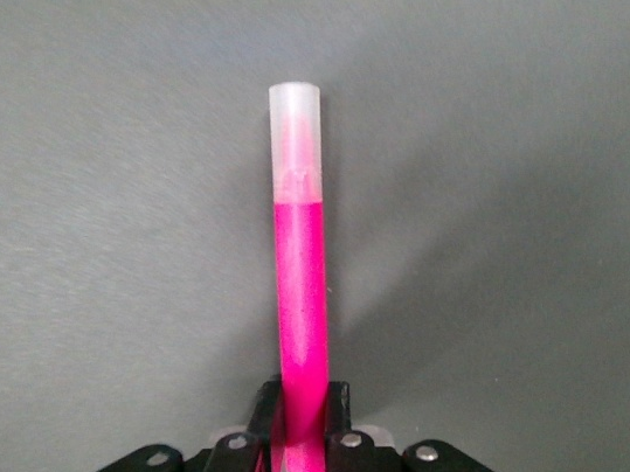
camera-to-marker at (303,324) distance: 14.1 centimeters.
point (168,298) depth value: 15.8 centimeters.
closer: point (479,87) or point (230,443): Point (230,443).
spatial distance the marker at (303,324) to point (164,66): 9.5 centimeters.
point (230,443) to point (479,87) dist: 13.9 centimeters.
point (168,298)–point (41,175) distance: 5.7 centimeters.
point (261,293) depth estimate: 16.0 centimeters.
